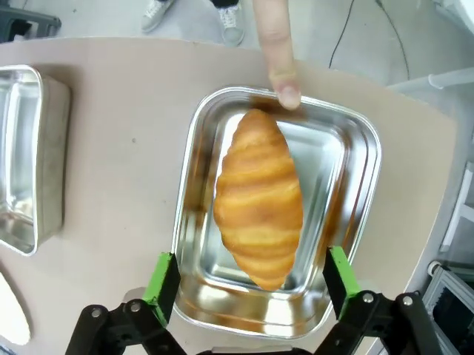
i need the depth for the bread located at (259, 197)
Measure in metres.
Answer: Its depth is about 0.175 m.
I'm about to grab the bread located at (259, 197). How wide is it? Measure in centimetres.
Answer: That'd be about 6.1 cm.
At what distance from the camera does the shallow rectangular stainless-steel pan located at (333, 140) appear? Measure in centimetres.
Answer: Around 21.0 cm.
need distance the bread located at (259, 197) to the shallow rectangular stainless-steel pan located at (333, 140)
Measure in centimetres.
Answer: Just about 8.6 cm.
